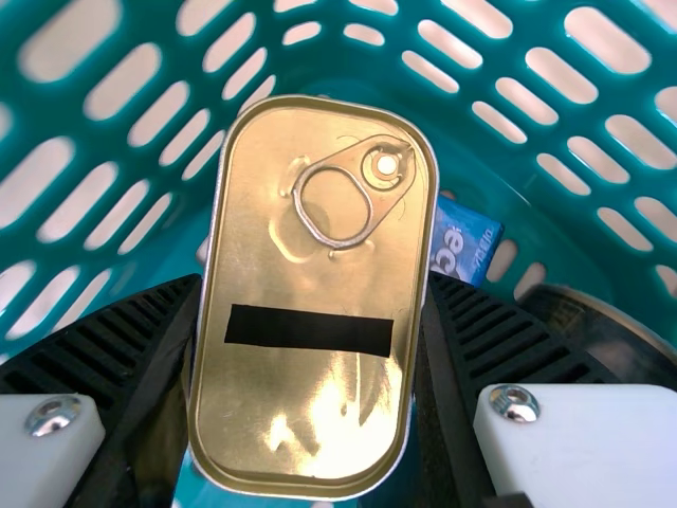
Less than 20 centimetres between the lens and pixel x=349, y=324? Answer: Yes.
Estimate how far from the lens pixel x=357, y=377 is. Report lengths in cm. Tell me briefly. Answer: From the viewpoint of this photo, pixel x=357, y=377 is 11.1 centimetres away.
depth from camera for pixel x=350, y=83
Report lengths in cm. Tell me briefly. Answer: Measured from the camera, pixel x=350, y=83 is 18.3 centimetres away.
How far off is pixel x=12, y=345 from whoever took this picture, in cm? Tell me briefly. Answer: The camera sees pixel x=12, y=345 at a depth of 12.3 centimetres.
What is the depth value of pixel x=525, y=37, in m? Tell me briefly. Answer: Pixel x=525, y=37 has a depth from the camera of 0.126 metres.
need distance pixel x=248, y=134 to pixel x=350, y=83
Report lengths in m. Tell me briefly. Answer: The distance separating pixel x=248, y=134 and pixel x=350, y=83 is roughly 0.085 metres.
